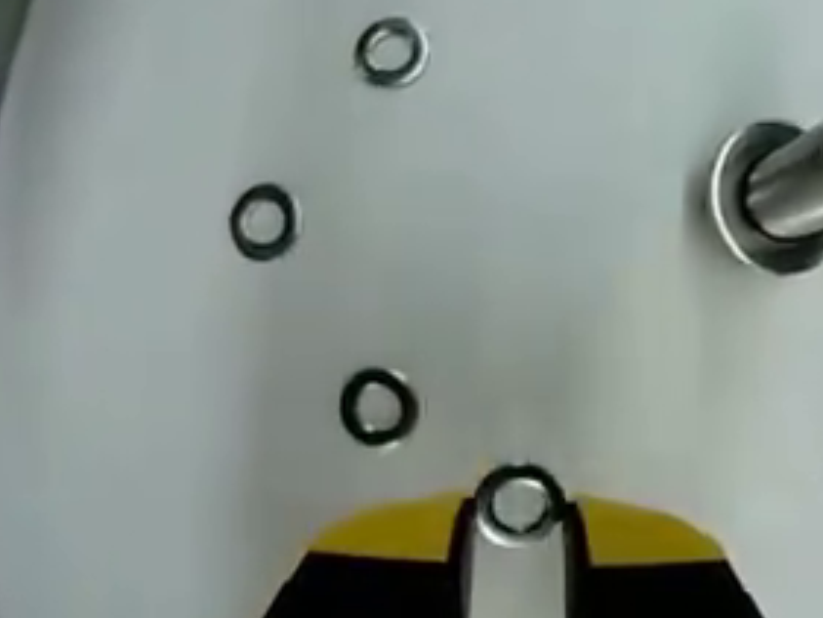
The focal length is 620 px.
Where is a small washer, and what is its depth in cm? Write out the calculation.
Location: (390, 33)
Edge pixels: (355, 52), (429, 52)
Size in pixels = 429 - 355 = 74 px
True size ≈ 2.0 cm
Depth = focal length · true size / size in pixels = 620 · 2.0 / 74 = 16.8 cm
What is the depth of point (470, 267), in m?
0.149
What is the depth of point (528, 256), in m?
0.149
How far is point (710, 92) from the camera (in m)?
0.155
